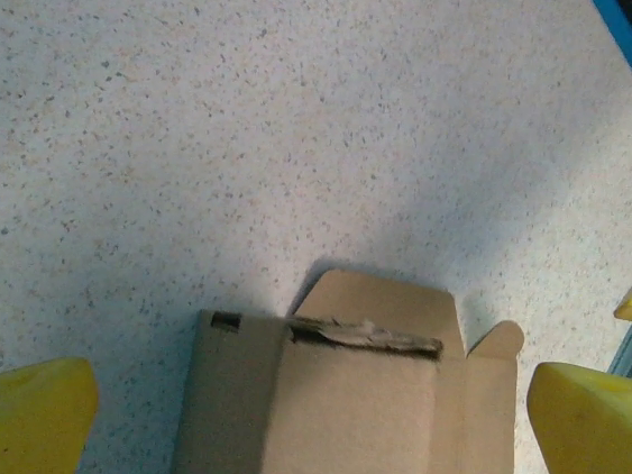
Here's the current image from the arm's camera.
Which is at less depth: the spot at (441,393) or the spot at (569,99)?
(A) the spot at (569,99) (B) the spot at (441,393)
(B) the spot at (441,393)
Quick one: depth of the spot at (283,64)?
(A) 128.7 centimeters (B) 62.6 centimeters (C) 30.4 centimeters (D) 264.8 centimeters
(C) 30.4 centimeters
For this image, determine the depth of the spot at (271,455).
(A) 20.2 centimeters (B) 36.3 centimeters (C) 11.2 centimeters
(C) 11.2 centimeters
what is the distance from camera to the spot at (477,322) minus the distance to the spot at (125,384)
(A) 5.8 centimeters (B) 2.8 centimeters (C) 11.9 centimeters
(C) 11.9 centimeters
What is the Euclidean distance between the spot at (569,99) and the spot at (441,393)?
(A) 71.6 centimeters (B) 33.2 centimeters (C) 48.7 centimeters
(B) 33.2 centimeters
